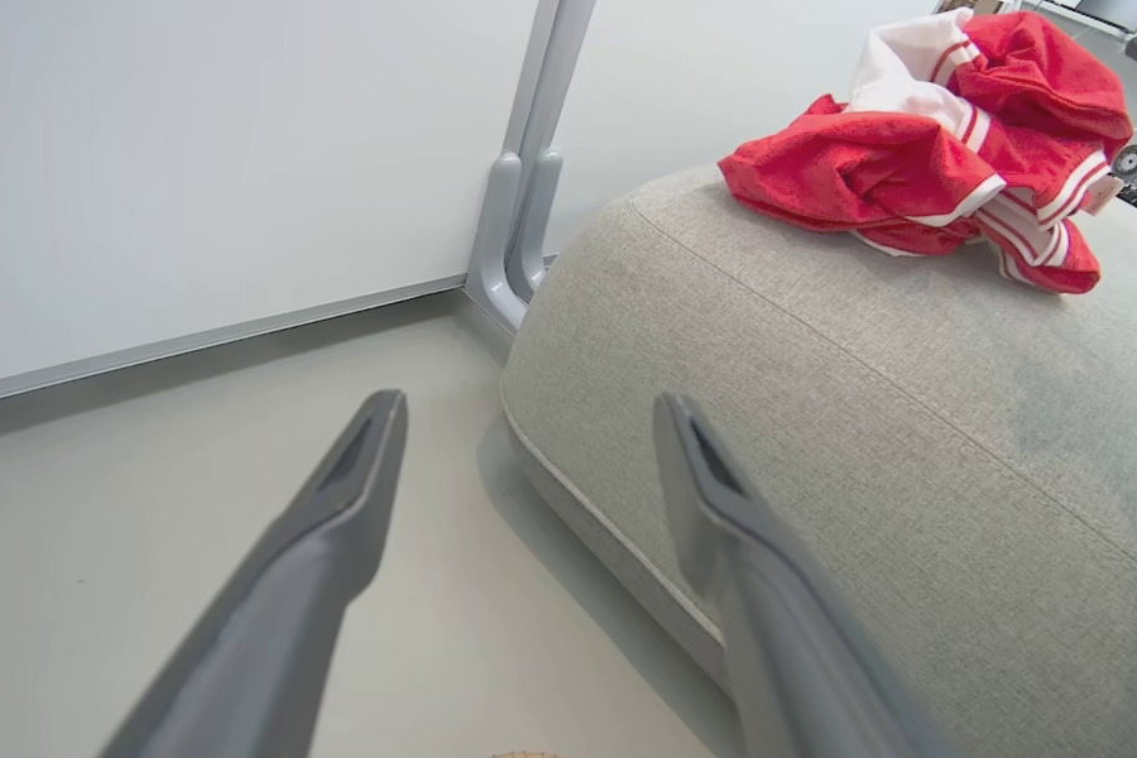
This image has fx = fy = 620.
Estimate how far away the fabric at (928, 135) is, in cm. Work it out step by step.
Physical size ≈ 15.4 cm
Opposite edges: (901, 255), (957, 11)
Size in the image = √((957 - 901)² + (255 - 11)²) = 250 px
Depth = focal length × physical size / size in the image = 620 × 15.4 / 250 = 38.2 cm
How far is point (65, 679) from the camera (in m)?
0.41
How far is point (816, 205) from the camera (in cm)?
39.9
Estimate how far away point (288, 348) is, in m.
0.72
